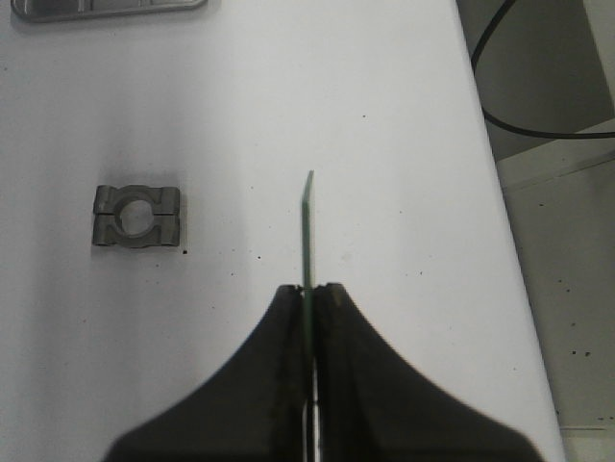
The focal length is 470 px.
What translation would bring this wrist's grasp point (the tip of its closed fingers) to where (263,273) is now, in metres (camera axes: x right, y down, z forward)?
(-0.029, 0.008, 0.195)

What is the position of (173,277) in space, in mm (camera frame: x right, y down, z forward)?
(-88, 43, 311)

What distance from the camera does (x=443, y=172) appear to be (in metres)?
0.330

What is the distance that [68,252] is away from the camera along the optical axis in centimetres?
31.6

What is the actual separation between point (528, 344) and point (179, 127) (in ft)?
0.899

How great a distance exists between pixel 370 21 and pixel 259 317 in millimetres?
234

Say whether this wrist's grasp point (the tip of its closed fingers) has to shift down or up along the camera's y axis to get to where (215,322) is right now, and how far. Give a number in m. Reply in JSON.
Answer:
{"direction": "down", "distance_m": 0.038}

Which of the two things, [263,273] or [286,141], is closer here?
[263,273]

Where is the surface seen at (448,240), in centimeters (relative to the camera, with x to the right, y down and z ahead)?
(9.4, 1.9, 31.7)

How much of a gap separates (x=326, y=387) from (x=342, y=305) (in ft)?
0.055

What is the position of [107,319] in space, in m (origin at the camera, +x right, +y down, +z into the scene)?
(-0.128, 0.068, 0.304)

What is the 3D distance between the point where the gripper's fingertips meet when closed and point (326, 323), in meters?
0.027

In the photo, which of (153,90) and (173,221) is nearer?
(173,221)

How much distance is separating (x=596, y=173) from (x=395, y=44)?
0.465 meters

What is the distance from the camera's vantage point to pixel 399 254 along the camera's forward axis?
0.315 metres

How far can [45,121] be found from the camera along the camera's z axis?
1.119 feet

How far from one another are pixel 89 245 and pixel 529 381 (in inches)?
11.54

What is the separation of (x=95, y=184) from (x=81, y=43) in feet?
0.371

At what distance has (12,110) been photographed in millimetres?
343

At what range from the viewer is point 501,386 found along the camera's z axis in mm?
292

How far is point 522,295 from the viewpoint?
12.12 inches

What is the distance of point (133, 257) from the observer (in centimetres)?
31.5

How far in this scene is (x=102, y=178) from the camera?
0.330 meters

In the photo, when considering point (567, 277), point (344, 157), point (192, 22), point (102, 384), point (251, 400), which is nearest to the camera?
point (251, 400)

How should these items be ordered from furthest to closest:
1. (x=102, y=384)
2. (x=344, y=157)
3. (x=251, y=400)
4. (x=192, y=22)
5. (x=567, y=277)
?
1. (x=567, y=277)
2. (x=192, y=22)
3. (x=344, y=157)
4. (x=102, y=384)
5. (x=251, y=400)

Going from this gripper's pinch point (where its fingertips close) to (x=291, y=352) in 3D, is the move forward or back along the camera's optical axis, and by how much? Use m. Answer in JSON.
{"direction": "back", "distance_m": 0.036}
